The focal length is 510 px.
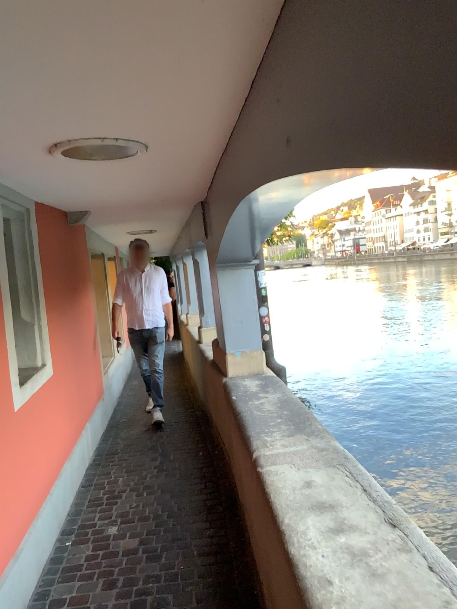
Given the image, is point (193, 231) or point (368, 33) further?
point (193, 231)

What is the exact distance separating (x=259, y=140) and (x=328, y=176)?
0.65m

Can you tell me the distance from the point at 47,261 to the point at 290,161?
2.76 meters

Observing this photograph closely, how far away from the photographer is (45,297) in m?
3.38

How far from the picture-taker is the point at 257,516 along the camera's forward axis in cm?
201

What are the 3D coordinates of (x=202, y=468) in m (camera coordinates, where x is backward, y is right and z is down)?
(-3.85, -0.19, 1.30)

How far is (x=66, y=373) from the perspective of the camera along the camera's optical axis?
12.0 feet

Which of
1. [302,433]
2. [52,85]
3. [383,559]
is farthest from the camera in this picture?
[302,433]

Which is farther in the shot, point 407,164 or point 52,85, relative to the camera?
point 52,85

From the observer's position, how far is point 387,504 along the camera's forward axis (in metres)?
1.70

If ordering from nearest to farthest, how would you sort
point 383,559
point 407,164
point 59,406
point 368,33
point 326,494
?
point 407,164, point 368,33, point 383,559, point 326,494, point 59,406

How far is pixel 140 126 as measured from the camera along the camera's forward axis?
68.7 inches

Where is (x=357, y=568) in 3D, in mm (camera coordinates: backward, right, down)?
(-1366, 349, 729)

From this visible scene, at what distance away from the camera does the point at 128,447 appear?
14.5 ft

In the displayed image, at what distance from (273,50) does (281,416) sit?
205cm

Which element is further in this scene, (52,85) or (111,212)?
(111,212)

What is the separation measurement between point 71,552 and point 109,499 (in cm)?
62

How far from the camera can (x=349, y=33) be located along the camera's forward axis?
67cm

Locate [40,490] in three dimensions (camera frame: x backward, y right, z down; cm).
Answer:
(-286, -106, 109)

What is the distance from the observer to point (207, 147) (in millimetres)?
2078

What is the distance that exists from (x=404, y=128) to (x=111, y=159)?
6.08 feet

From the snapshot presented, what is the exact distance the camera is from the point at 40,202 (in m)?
3.28

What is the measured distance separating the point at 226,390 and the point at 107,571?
4.26 ft
